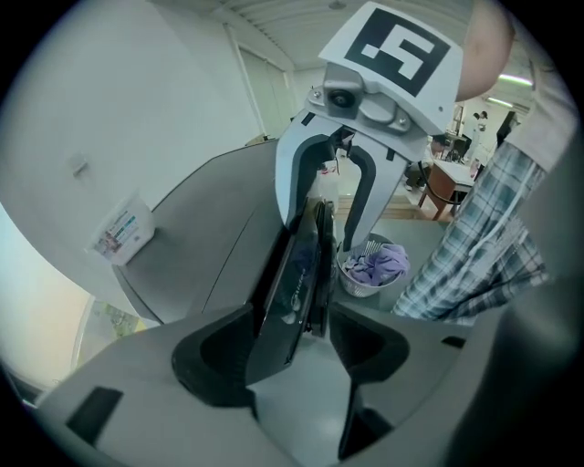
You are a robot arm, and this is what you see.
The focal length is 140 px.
Q1. Compute the depth of the spot at (276,109) in camera coordinates. Measure in cm. Digits only.
A1. 240.6

Q2. How long would a straight line from the spot at (276,109) to the spot at (338,198) be? Measure in cm. Digits only.
A2. 273.5

Q3. How much farther away does the spot at (260,198) sit than the spot at (257,328)? Measure in cm. Digits only.
A3. 11.1

Q4. How far away does the spot at (338,198) sit from the point where this was shot? Measure in cm. Digits only.
A4. 136.5

Q5. The spot at (260,198) and the spot at (257,328): distance? Measure in cm. Digits only.
A5. 16.9

